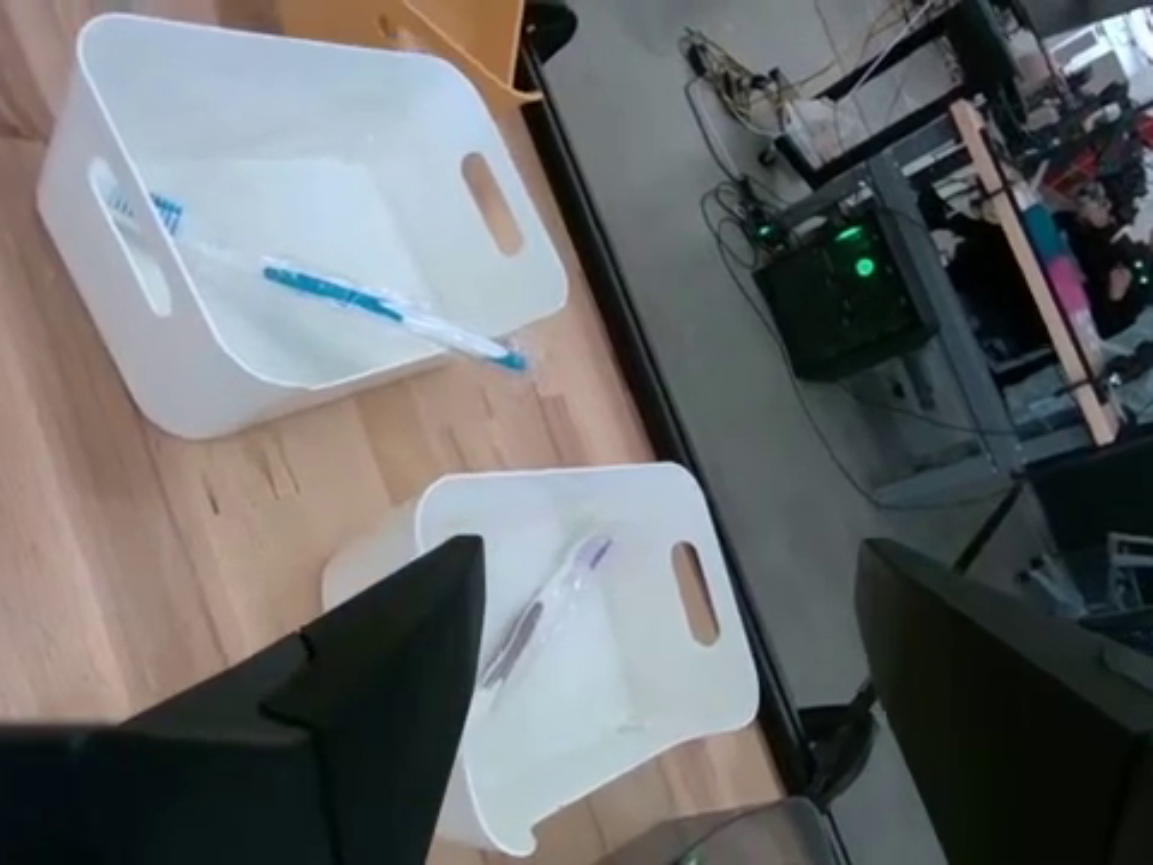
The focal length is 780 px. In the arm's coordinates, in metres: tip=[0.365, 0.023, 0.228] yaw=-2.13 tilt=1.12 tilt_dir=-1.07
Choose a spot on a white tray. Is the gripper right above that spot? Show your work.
White tray: pixel (287, 217)
Where the gripper would land: (103, 759)
Error right in the picture ≈ 0.005 m
Error up in the picture ≈ 0.248 m
Picture right, in the arm's axes = (cos(yaw), sin(yaw)) = (cos(-2.13), sin(-2.13)) = (-0.531, -0.848)
Picture up, in the arm's axes = (-sin(yaw), cos(yaw)) = (0.848, -0.531)
Move = error right × picture right + error up × picture up = 0.005 × (-0.531, -0.848) + 0.248 × (0.848, -0.531) = (0.208, -0.136) m
Target = tip + move = (0.365, 0.023) + (0.208, -0.136) = (0.573, -0.113) m
Length of the move = √(0.208² + (-0.136)²) = 0.249 m
Lined up (within 0.02 m)? 0.249 ≥ 0.02, so no
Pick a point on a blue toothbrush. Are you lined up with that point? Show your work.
Blue toothbrush: pixel (347, 294)
Where the gripper would land: (103, 759)
Error right in the picture ≈ 0.028 m
Error up in the picture ≈ 0.190 m
Picture right, in the arm's axes = (cos(yaw), sin(yaw)) = (cos(-2.13), sin(-2.13)) = (-0.531, -0.848)
Picture up, in the arm's axes = (-sin(yaw), cos(yaw)) = (0.848, -0.531)
Move = error right × picture right + error up × picture up = 0.028 × (-0.531, -0.848) + 0.190 × (0.848, -0.531) = (0.146, -0.125) m
Target = tip + move = (0.365, 0.023) + (0.146, -0.125) = (0.511, -0.102) m
Length of the move = √(0.146² + (-0.125)²) = 0.192 m
Lined up (within 0.02 m)? 0.192 ≥ 0.02, so no
